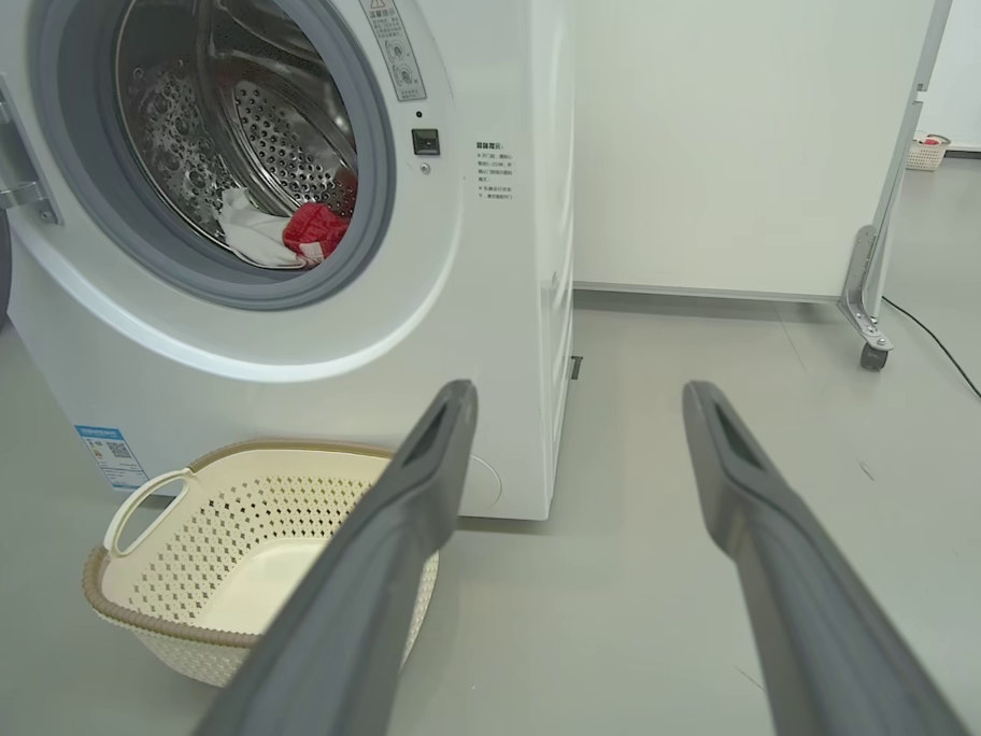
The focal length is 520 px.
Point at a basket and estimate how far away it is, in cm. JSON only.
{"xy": [194, 586], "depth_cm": 54.4}
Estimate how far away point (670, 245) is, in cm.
104.7
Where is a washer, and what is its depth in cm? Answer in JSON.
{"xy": [102, 92], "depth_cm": 47.7}
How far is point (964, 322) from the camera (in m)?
1.151
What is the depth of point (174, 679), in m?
0.508
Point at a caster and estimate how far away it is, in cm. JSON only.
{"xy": [872, 357], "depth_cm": 96.2}
